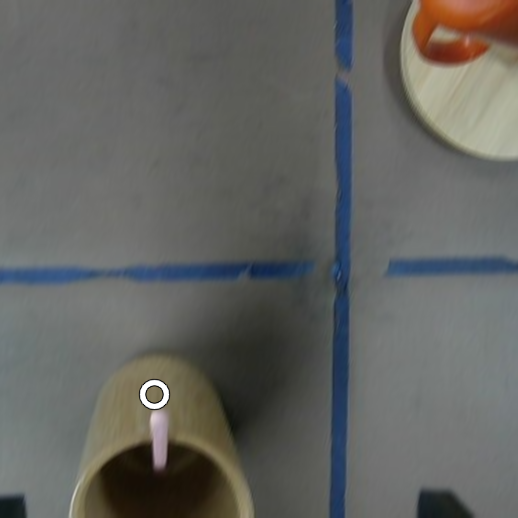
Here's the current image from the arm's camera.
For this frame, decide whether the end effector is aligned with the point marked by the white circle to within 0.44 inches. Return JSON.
{"estimate": false}
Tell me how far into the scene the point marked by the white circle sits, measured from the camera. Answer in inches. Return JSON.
{"estimate_in": 12.6}
